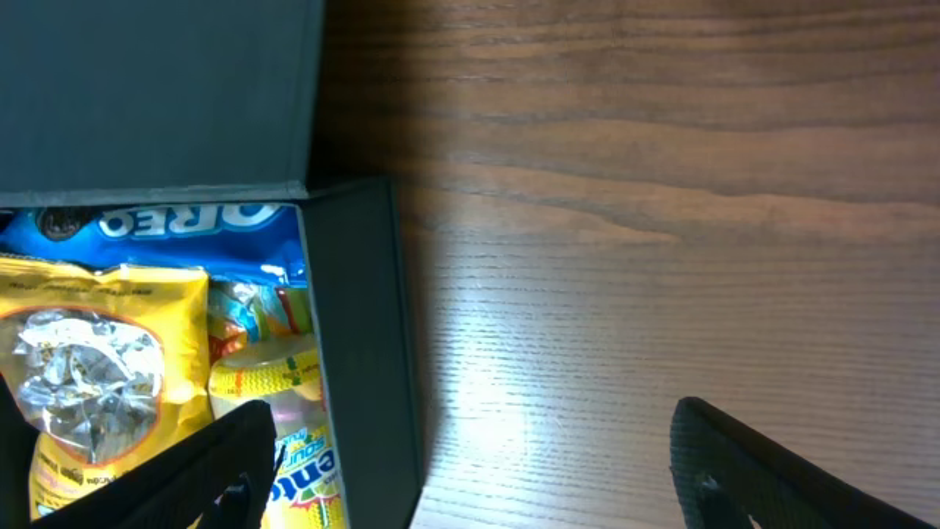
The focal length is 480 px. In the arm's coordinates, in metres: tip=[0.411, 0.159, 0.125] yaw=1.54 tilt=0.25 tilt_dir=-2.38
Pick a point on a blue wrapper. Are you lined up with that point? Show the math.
Blue wrapper: pixel (237, 240)
Where the gripper would land: (519, 266)
Error right in the image ~ -0.115 m
Error up in the image ~ 0.015 m
Image right, in the arm's axes = (cos(yaw), sin(yaw)) = (cos(1.54), sin(1.54)) = (0.031, 1.000)
Image up, in the arm's axes = (-sin(yaw), cos(yaw)) = (-1.000, 0.031)
Move = error right * image right + error up * image up = -0.115 * (0.031, 1.000) + 0.015 * (-1.000, 0.031) = (-0.019, -0.115) m
Target = tip + move = (0.411, 0.159) + (-0.019, -0.115) = (0.392, 0.044) m
Distance to move = sqrt((-0.019)**2 + (-0.115)**2) = 0.117 m
Lined up (within 0.02 m)? 0.117 >= 0.02, so no
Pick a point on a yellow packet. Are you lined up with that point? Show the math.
Yellow packet: pixel (103, 331)
Where the gripper would land: (519, 266)
Error right in the image ~ -0.181 m
Error up in the image ~ -0.027 m
Image right, in the arm's axes = (cos(yaw), sin(yaw)) = (cos(1.54), sin(1.54)) = (0.031, 1.000)
Image up, in the arm's axes = (-sin(yaw), cos(yaw)) = (-1.000, 0.031)
Move = error right * image right + error up * image up = -0.181 * (0.031, 1.000) + (-0.027) * (-1.000, 0.031) = (0.021, -0.182) m
Target = tip + move = (0.411, 0.159) + (0.021, -0.182) = (0.432, -0.023) m
Distance to move = sqrt(0.021**2 + (-0.182)**2) = 0.183 m
Lined up (within 0.02 m)? 0.183 >= 0.02, so no
